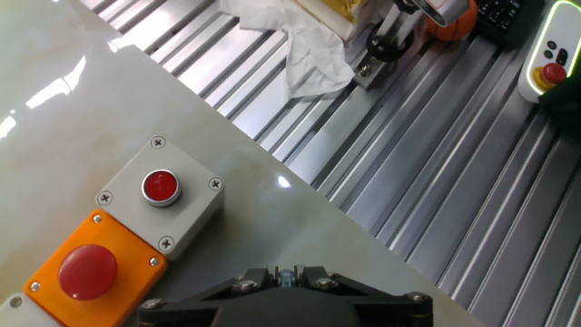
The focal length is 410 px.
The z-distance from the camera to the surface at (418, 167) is 47 cm.
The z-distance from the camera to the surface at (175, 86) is 45 cm.
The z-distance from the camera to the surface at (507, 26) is 54 cm.
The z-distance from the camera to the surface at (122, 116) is 43 cm.
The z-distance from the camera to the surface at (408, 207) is 45 cm.
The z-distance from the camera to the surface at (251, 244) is 40 cm.
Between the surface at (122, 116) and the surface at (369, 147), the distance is 27 cm.
